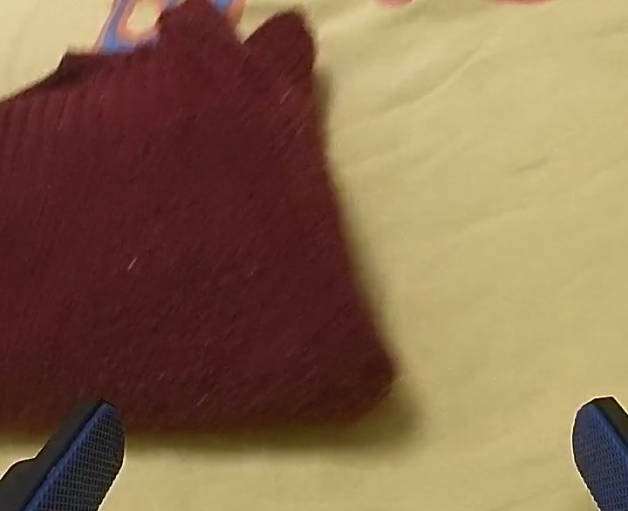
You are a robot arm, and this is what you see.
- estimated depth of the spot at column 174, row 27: 27.5 cm
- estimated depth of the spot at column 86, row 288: 21.5 cm
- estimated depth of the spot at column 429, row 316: 20.4 cm
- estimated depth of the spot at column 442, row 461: 17.7 cm
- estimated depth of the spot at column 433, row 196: 22.9 cm
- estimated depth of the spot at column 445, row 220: 22.2 cm
